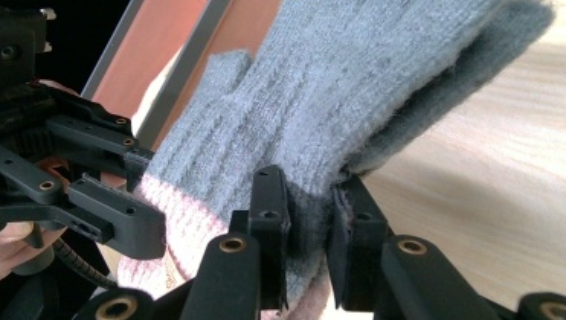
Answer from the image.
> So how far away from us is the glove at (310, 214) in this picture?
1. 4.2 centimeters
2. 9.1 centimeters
2.
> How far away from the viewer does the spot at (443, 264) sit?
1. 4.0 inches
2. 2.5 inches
2.
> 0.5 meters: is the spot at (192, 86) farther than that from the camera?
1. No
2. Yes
1.
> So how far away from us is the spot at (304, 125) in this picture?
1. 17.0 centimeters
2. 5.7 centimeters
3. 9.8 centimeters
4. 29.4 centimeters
3.
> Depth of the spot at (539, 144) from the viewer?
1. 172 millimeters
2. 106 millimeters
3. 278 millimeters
1.
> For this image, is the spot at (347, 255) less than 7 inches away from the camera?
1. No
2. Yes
2.
